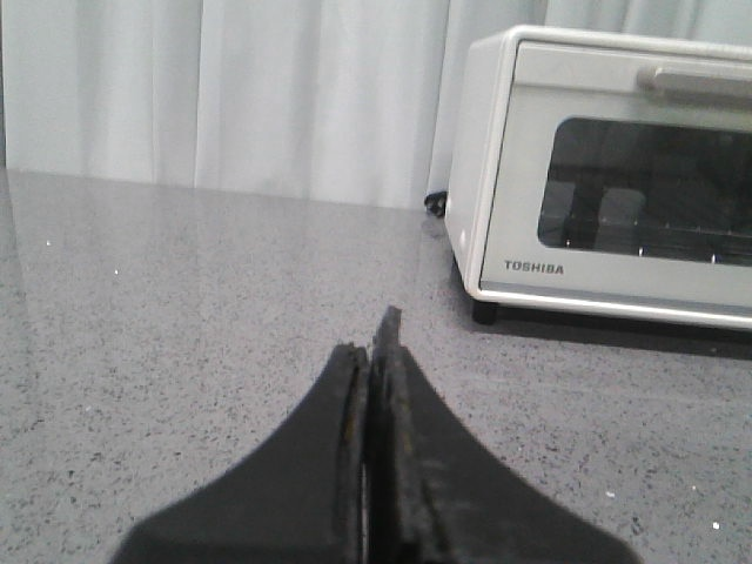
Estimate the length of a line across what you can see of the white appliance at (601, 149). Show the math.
Physical span ≈ 17.8 cm
Opposite edges: (597, 314), (605, 34)
Span in pixels = √((605 − 597)² + (314 − 34)²) = 280 px
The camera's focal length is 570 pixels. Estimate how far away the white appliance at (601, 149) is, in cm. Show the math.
Distance from the camera = focal length × physical span ÷ span in pixels = 570 × 17.8 ÷ 280 = 36.2 cm
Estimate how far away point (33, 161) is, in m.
0.774
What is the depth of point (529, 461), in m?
0.277
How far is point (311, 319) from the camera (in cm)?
41.1
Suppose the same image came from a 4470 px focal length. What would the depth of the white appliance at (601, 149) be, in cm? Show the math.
Distance from the camera = focal length × physical span ÷ span in pixels = 4470 × 17.8 ÷ 280 = 284.2 cm
